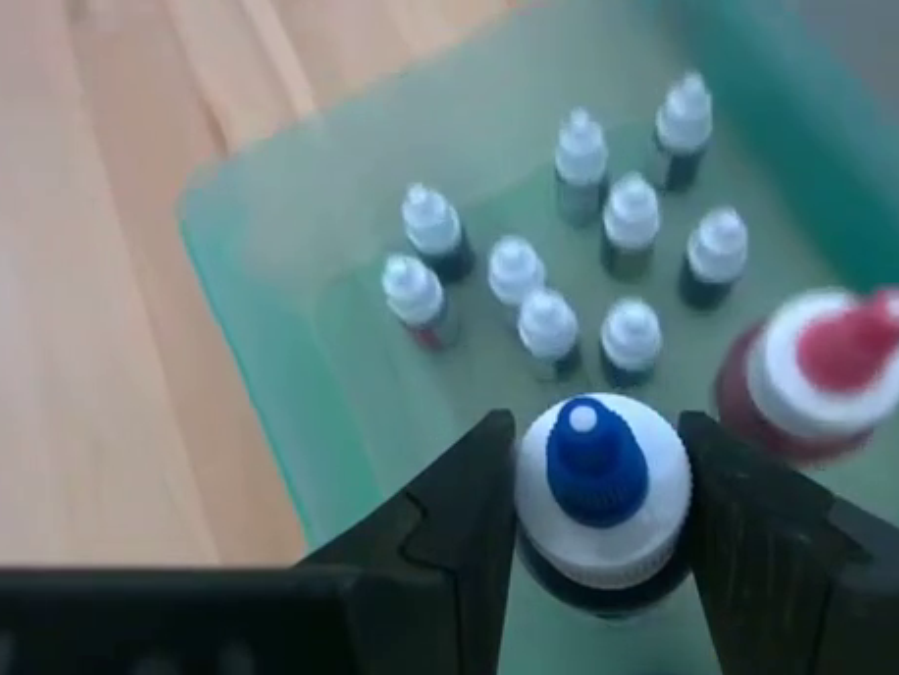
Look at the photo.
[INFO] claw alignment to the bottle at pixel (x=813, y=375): right 4.2 centimeters / up 1.0 centimeters
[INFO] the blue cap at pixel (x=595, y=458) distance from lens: 8.2 centimeters
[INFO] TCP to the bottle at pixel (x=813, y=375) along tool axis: 1.3 centimeters
